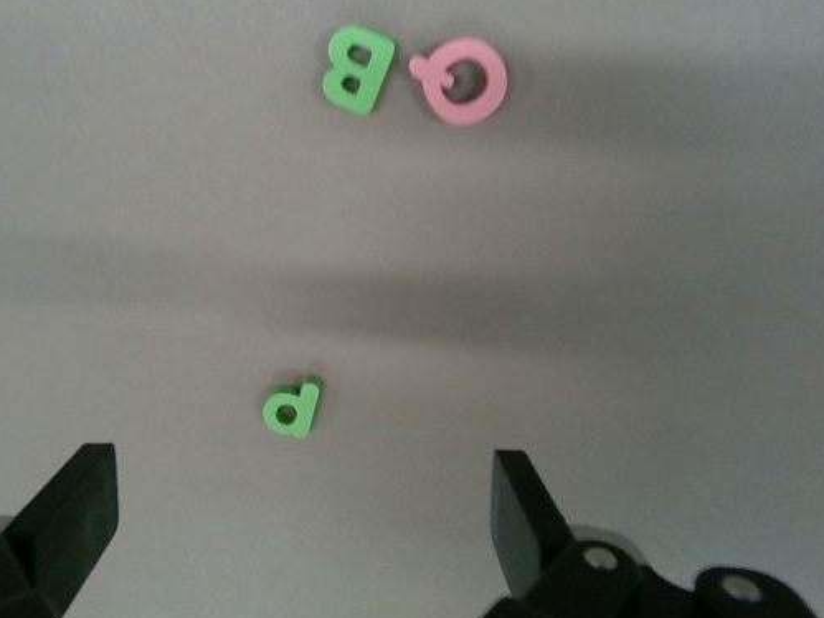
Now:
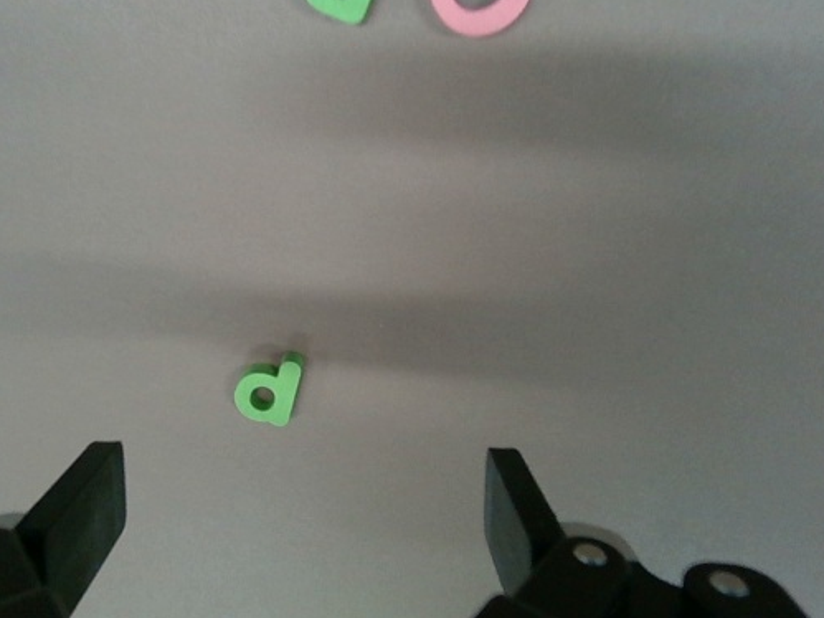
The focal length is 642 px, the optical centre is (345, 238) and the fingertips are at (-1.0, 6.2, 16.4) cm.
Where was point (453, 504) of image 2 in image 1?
[460, 507]
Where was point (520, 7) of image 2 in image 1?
[498, 101]
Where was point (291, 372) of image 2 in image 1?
[311, 392]
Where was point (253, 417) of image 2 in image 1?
[277, 430]
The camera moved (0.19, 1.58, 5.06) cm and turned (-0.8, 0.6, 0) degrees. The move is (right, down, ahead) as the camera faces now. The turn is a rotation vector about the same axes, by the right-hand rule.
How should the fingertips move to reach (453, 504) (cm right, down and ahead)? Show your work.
In image 1: (460, 507)
Lens distortion: small
Corrected for the turn = (460, 507) rotated by (0.8, -0.6, 0) degrees = (452, 496)
Parallax in y = 496 - 504 = -8 px, too small to triangulate
Depth ≈ 28.4 cm
Right of the camera = (x - centre x) × depth / focal length = (453 - 345) × 28.4 / 642 = 4.8 cm
Down from the camera = (y - centre y) × depth / focal length = (504 - 238) × 28.4 / 642 = 11.8 cm
Offset = (right, down, depth) - fingertips = (4.8, 11.8, 28.4) - (-1.0, 6.2, 16.4) = (5.8, 5.6, 12.0) cm
If I closed now, would that point be between the fingertips? no
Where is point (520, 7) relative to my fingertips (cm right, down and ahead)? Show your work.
In image 1: (498, 101)
Lens distortion: small
Corrected for the turn = (498, 101) rotated by (0.8, -0.6, 0) degrees = (491, 92)
Parallax in y = 92 - 7 = 85 px
Pixels from centre = 92 - 238 = -146 px
Depth = (focal length × move down - pixels from centre × move ahead) / parallax = (642 × 1.58 - (-146) × 5.06) / 85 = (1014.36 - (-738.76)) / 85 = 1753.12 / 85 = 20.6 cm
Right of the camera = (x - centre x) × depth / focal length = (520 - 345) × 20.6 / 642 = 5.6 cm
Down from the camera = (y - centre y) × depth / focal length = (7 - 238) × 20.6 / 642 = -7.4 cm
Offset = (right, down, depth) - fingertips = (5.6, -7.4, 20.6) - (-1.0, 6.2, 16.4) = (6.6, -13.6, 4.2) cm
If I closed now, would that point be between the fingertips? no
